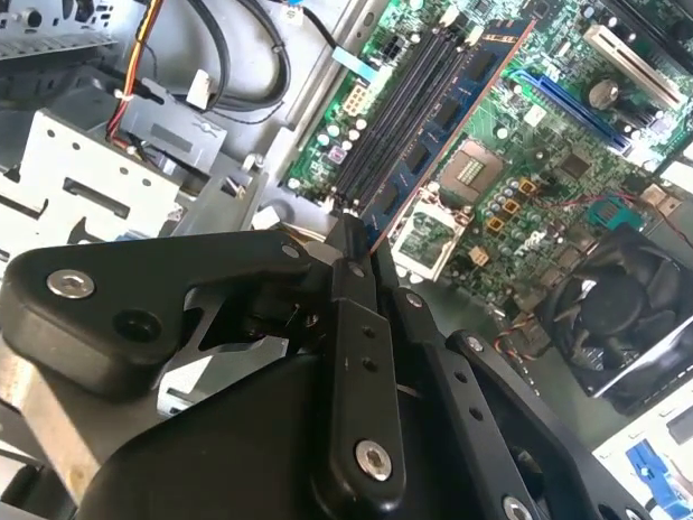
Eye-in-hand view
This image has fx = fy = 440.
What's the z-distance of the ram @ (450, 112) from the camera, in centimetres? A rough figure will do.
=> 14cm.
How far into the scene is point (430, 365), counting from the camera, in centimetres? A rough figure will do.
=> The depth is 9cm.
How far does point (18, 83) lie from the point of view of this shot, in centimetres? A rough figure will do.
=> 20cm from the camera.
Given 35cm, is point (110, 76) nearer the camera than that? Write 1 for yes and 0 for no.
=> 1
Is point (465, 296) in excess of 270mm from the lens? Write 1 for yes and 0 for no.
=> 1
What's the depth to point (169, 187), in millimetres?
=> Looks like 189mm.
